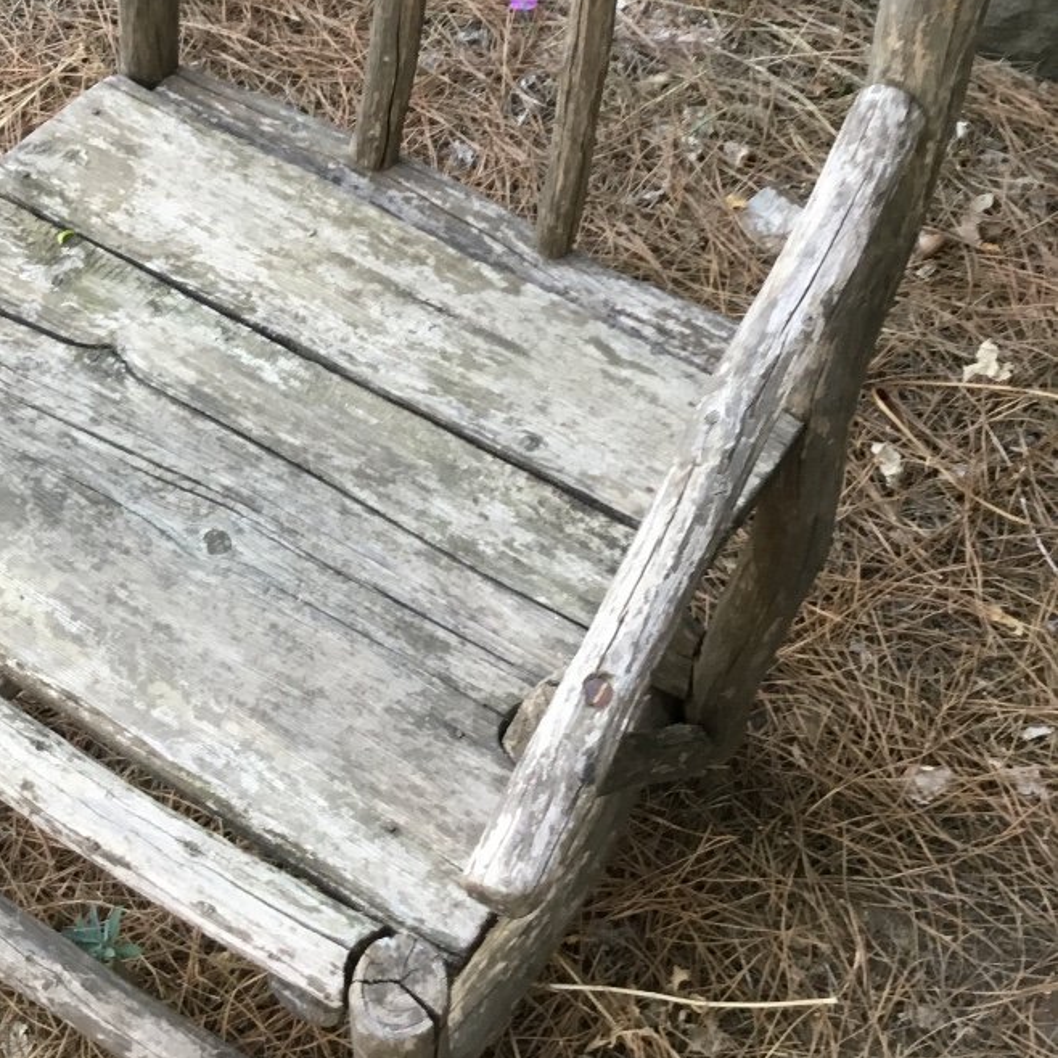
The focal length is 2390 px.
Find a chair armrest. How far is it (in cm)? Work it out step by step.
Location: (709, 486)
Edges: (489, 902), (912, 98)
Span in the image = sqrt((912 - 489)^2 + (902 - 98)^2) = 908 px
Real span ≈ 42.3 cm
Depth = focal length * real span / span in the image = 2390 * 42.3 / 908 = 111.3 cm
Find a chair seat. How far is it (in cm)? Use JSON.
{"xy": [232, 462], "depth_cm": 132.5}
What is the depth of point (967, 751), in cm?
159.3
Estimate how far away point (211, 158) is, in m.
1.469
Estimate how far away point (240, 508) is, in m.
1.305
